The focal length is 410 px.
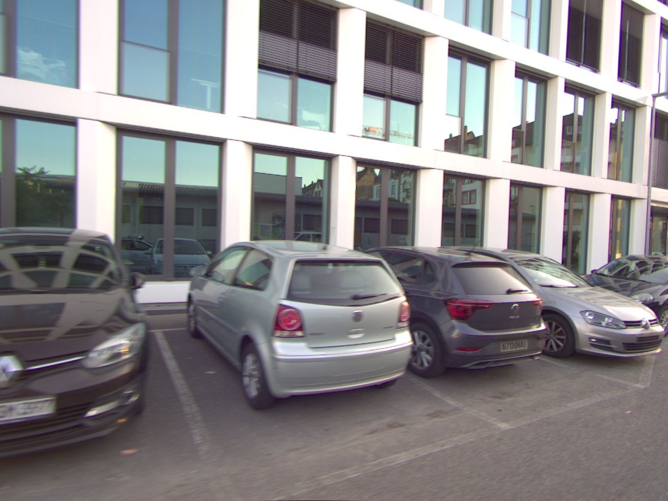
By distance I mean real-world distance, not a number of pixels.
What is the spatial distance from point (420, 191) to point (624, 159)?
10940mm

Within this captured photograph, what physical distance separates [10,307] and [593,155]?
1744 cm

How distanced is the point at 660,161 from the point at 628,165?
7.77 ft

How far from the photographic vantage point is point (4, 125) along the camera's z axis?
22.5 ft

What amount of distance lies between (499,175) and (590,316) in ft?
24.7

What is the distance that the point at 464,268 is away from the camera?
15.9 ft

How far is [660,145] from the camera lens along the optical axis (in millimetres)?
17996

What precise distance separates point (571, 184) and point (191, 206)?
1941cm

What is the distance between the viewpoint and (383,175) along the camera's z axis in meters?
10.9

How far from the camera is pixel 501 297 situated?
476 cm

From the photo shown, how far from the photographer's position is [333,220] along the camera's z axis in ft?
32.6

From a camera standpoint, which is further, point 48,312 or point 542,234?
point 542,234

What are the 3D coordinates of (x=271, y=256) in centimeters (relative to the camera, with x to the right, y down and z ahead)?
(-59, 6, 383)

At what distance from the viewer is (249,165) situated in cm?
914

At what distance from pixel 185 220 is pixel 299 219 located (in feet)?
28.7

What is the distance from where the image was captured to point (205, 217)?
2484 cm

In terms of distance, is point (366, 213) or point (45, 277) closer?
point (45, 277)

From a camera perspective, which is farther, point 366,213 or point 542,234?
point 366,213

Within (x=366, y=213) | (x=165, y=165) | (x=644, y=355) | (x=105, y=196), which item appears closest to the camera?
(x=644, y=355)

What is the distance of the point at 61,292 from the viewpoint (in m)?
3.40

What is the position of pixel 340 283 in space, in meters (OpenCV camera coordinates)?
(0.06, 0.32, 4.19)

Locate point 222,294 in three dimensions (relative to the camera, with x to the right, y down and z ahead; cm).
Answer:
(-122, 45, 440)

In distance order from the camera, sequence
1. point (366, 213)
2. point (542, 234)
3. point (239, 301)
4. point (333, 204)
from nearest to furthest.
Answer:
point (239, 301), point (333, 204), point (542, 234), point (366, 213)
